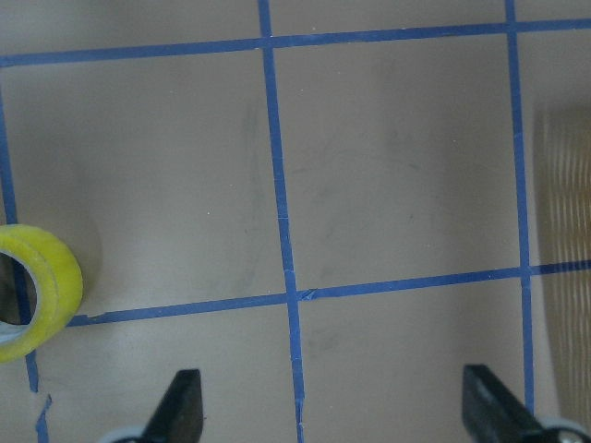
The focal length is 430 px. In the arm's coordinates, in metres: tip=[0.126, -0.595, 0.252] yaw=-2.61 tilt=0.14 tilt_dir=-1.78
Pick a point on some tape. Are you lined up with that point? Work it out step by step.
Tape: pixel (48, 260)
Where the gripper would land: (286, 279)
Gap right in the image ≈ -0.197 m
Gap up in the image ≈ 0.029 m
Image right, in the arm's axes = (cos(yaw), sin(yaw)) = (cos(-2.61), sin(-2.61)) = (-0.862, -0.507)
Image up, in the arm's axes = (-sin(yaw), cos(yaw)) = (0.507, -0.862)
Move = gap right × image right + gap up × image up = -0.197 × (-0.862, -0.507) + 0.029 × (0.507, -0.862) = (0.185, 0.075) m
Goal = tip + move = (0.126, -0.595) + (0.185, 0.075) = (0.311, -0.520) m
Distance to move = √(0.185² + 0.075²) = 0.200 m
Lined up (within 0.02 m)? 0.200 ≥ 0.02, so no
